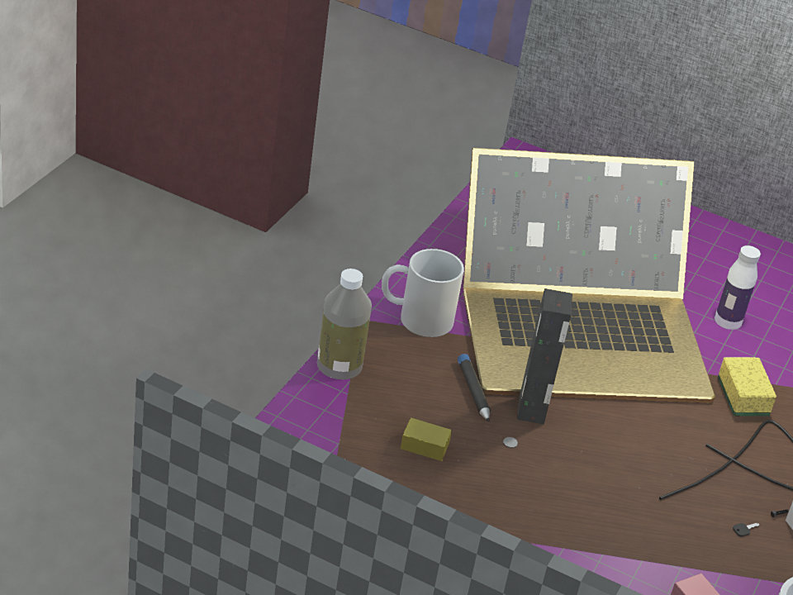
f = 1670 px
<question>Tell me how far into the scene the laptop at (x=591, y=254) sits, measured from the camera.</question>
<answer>2.59 m</answer>
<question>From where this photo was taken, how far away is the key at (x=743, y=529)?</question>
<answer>2.25 m</answer>
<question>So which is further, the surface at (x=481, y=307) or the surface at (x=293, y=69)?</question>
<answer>the surface at (x=293, y=69)</answer>
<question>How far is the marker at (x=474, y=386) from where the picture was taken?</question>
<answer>2.38 m</answer>
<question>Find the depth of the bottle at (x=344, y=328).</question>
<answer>2.33 m</answer>
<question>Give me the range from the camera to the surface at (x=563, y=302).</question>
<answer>2.26 m</answer>
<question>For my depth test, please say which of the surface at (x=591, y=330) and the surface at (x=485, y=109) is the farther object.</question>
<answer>the surface at (x=485, y=109)</answer>
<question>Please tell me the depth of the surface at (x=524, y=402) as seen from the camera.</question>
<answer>2.34 m</answer>
